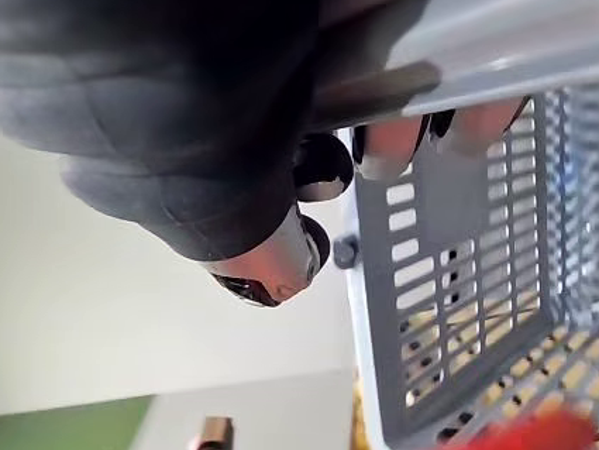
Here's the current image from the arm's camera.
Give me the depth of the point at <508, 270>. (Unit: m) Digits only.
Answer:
0.296
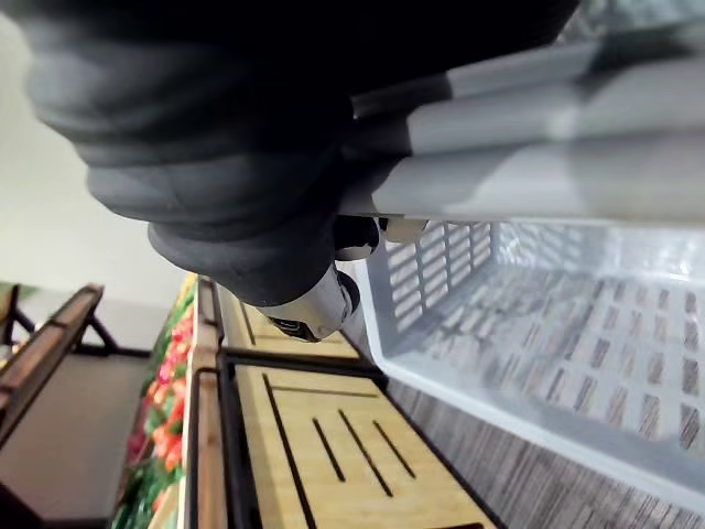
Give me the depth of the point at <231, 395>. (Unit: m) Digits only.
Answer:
0.897
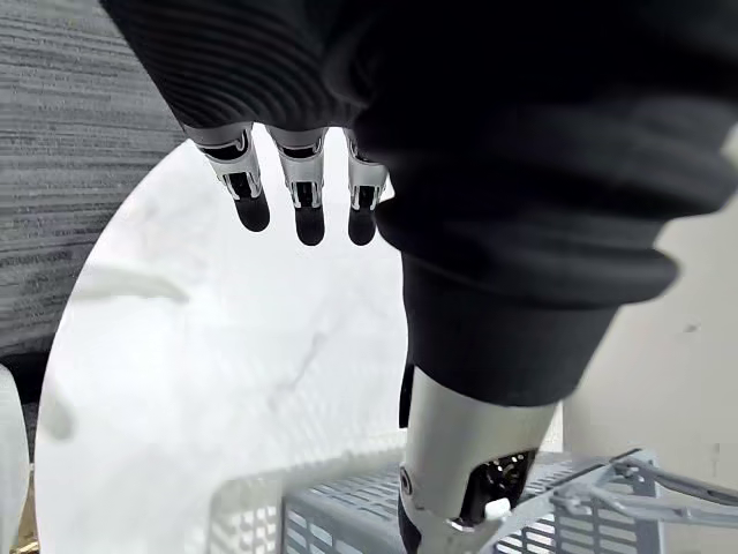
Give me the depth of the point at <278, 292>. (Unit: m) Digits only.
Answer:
0.314
